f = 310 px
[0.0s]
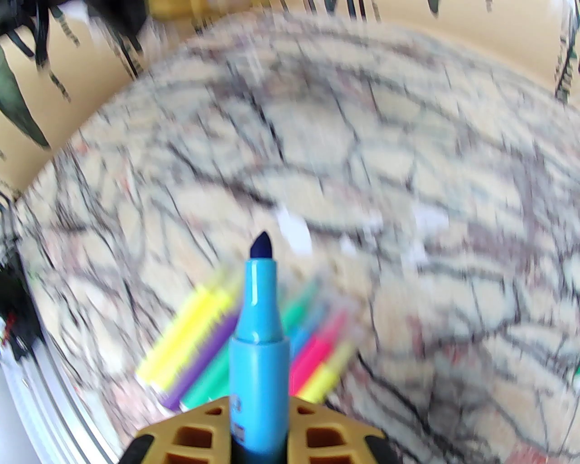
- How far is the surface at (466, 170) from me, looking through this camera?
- About 231 millimeters.
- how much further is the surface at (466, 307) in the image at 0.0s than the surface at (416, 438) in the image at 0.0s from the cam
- About 33 millimeters.
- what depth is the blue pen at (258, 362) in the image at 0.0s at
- About 59 millimeters.
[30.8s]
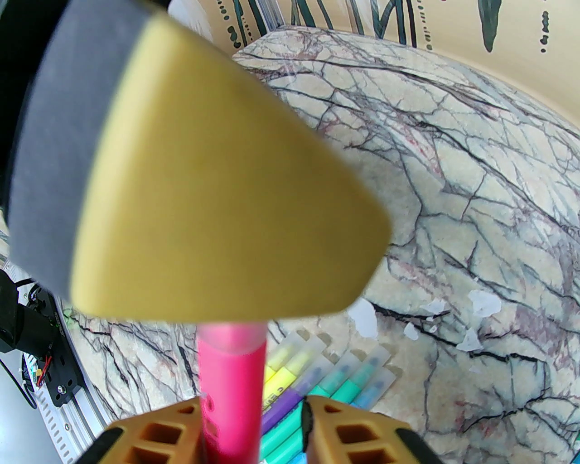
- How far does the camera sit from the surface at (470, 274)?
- About 216 millimeters.
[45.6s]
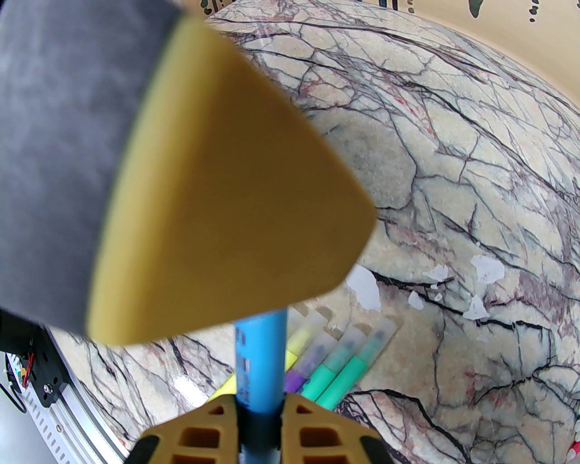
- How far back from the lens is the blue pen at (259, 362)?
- About 76 millimeters.
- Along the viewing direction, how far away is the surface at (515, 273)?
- About 184 millimeters.
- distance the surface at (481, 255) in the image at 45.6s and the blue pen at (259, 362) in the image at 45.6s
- About 223 millimeters.
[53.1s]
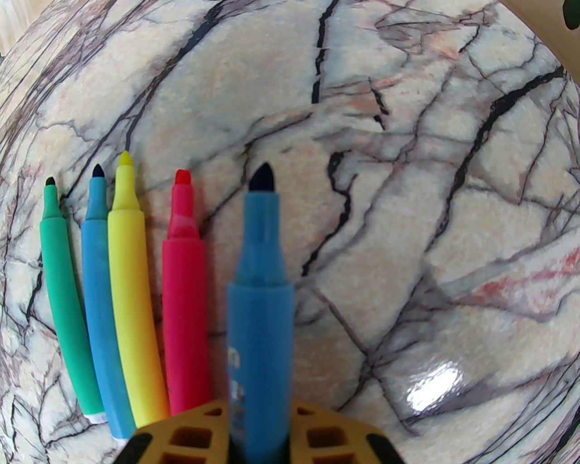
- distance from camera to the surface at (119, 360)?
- About 99 millimeters.
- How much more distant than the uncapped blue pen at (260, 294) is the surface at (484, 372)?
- About 21 millimeters.
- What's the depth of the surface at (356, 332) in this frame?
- About 92 millimeters.
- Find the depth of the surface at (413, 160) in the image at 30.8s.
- About 294 millimeters.
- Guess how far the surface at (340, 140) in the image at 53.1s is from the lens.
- About 100 millimeters.
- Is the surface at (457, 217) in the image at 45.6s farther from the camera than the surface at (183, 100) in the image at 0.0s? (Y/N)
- N.
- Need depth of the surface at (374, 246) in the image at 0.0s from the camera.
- About 225 millimeters.
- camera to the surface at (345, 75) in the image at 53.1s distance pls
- About 102 millimeters.
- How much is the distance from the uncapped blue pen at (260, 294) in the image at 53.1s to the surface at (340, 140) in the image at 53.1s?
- About 68 millimeters.
